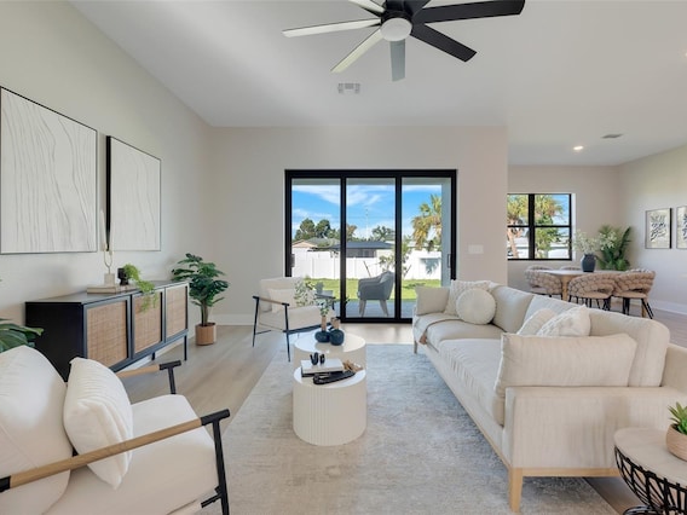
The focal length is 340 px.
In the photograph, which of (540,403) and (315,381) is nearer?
(540,403)

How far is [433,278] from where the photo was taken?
5.39m

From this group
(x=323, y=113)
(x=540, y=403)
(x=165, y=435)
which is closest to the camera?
(x=165, y=435)

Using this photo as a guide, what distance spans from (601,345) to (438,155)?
405 centimetres

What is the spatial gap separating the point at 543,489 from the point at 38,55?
3987mm

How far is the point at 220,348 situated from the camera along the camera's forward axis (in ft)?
13.3

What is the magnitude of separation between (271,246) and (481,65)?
3.51 m

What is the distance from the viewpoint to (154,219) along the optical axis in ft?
12.2

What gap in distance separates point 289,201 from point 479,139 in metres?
2.99

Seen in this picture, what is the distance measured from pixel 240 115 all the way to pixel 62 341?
357 cm

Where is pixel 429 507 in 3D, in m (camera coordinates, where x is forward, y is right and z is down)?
(1.56, 0.39, 1.14)

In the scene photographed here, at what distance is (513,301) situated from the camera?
2.97 meters

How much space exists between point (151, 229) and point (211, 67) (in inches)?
69.4

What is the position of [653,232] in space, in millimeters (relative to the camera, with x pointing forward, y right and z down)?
(6603, 6031, -482)

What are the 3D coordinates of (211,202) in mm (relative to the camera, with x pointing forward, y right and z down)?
(5182, -1977, -824)

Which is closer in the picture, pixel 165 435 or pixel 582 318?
pixel 165 435

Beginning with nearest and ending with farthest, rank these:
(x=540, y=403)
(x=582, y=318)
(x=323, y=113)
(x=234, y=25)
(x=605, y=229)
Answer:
1. (x=540, y=403)
2. (x=582, y=318)
3. (x=234, y=25)
4. (x=323, y=113)
5. (x=605, y=229)

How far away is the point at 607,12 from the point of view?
2559mm

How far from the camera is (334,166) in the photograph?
5.17 metres

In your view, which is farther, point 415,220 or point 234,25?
point 415,220

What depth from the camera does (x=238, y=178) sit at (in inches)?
205

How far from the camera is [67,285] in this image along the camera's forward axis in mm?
2599

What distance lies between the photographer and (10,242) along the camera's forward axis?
83.5 inches
